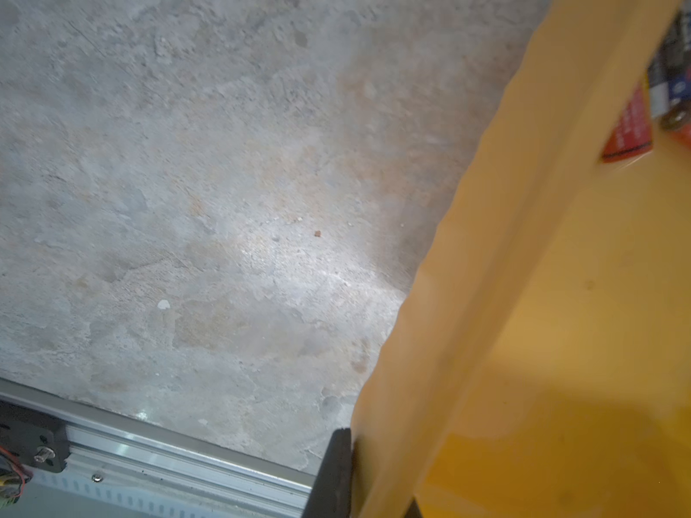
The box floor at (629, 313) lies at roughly 12.2cm from the camera.
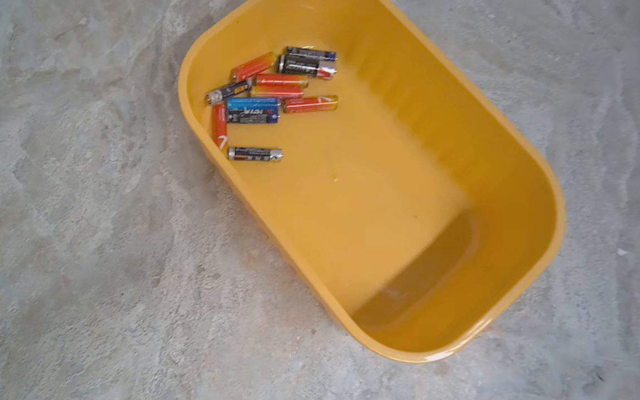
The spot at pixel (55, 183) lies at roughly 25.4cm from the camera.
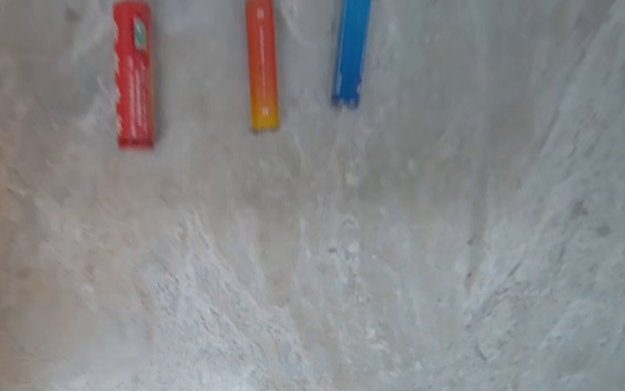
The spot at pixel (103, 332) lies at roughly 17.6cm from the camera.
